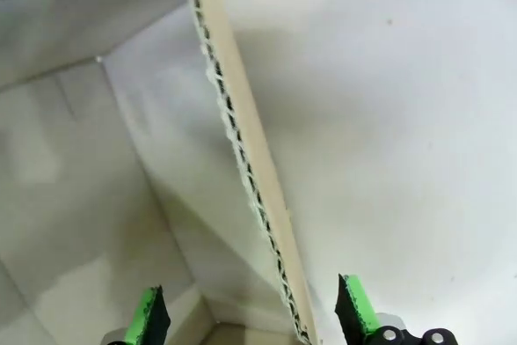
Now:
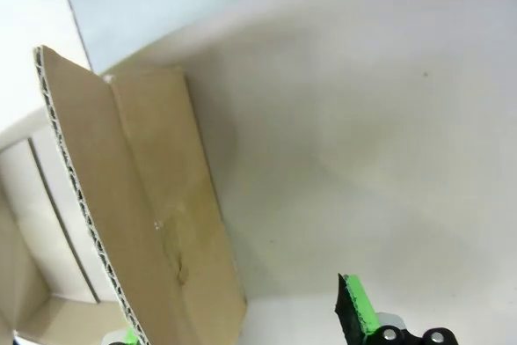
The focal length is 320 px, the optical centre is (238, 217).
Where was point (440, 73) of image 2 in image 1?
[406, 17]
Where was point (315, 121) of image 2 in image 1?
[259, 92]
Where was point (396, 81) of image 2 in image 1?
[354, 31]
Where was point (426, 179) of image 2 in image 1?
[407, 146]
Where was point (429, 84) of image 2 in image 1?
[395, 31]
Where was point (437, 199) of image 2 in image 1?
[422, 169]
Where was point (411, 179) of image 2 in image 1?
[389, 149]
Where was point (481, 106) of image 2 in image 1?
[460, 51]
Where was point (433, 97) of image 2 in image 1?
[403, 45]
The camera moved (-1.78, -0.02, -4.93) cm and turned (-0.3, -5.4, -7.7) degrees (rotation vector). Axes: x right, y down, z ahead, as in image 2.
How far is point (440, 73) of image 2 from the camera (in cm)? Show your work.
In image 1: (406, 17)
Lens distortion: too large to triangulate
Depth ~ 18.3 cm
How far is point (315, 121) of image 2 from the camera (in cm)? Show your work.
In image 1: (259, 92)
Lens distortion: too large to triangulate
Depth ~ 23.0 cm
